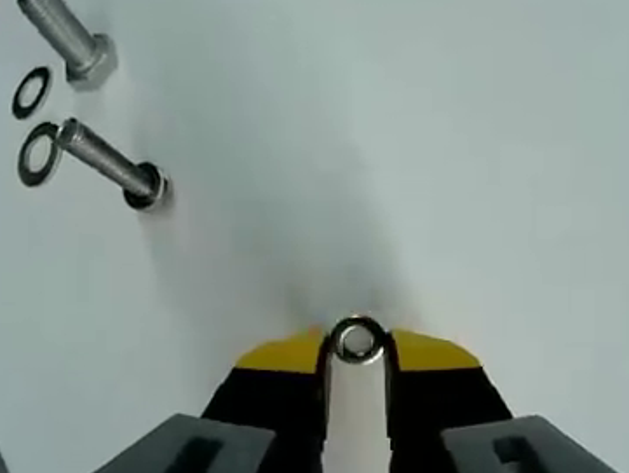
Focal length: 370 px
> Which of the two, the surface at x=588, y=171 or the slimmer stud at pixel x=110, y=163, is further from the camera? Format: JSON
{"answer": "surface at x=588, y=171"}
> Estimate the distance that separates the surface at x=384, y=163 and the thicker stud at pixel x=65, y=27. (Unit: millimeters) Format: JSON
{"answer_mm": 160}
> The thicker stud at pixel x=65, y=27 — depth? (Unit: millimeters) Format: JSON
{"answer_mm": 123}
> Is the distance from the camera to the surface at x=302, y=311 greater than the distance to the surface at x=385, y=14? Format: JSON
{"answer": false}
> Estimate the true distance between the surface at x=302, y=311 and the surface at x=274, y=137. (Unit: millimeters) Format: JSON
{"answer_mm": 69}
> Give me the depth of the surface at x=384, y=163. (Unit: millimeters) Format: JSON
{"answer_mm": 139}
